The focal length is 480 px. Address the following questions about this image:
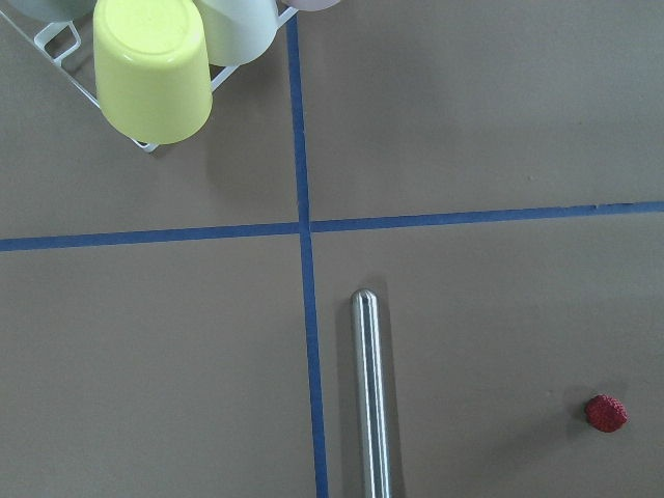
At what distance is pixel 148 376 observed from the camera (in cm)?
39.9

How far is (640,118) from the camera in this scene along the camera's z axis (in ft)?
1.470

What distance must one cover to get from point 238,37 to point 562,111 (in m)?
0.300

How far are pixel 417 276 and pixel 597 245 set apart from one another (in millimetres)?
168

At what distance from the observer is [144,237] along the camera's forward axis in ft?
1.333

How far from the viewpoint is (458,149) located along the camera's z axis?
432 millimetres

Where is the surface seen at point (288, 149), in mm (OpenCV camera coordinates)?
(-38, -89, 421)

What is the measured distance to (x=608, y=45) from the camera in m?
0.450

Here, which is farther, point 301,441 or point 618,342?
point 618,342

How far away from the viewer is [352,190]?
42.3 centimetres

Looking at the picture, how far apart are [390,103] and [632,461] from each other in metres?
0.384

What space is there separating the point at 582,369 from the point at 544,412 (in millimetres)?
52

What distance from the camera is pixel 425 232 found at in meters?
0.425

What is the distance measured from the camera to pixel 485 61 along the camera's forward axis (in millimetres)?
440

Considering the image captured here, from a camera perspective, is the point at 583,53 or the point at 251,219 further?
the point at 583,53

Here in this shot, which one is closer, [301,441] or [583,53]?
[301,441]

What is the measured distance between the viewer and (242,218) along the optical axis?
41.4 cm

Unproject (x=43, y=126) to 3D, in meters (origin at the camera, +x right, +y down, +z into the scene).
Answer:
(-0.244, -0.106, 0.406)

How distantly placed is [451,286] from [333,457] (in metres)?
0.177

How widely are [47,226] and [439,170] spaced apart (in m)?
0.338

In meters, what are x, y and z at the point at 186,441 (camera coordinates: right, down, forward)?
(-0.121, 0.157, 0.398)
